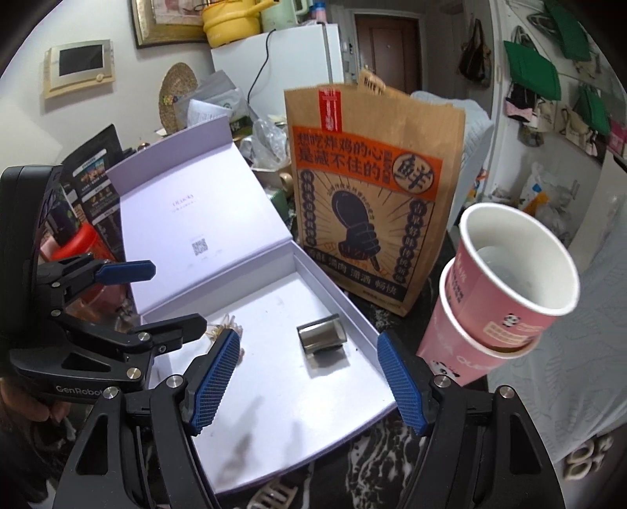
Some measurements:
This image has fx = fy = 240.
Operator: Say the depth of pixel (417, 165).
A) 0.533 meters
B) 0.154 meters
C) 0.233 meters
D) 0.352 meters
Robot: B
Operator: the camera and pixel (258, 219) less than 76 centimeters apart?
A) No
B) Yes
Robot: B
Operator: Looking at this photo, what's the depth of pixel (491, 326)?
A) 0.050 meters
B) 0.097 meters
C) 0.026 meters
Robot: B
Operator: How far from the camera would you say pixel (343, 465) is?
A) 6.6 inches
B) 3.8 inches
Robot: A
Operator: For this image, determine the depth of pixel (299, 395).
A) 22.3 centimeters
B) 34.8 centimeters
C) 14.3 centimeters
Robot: A
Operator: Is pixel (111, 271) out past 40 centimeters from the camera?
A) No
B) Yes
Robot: A
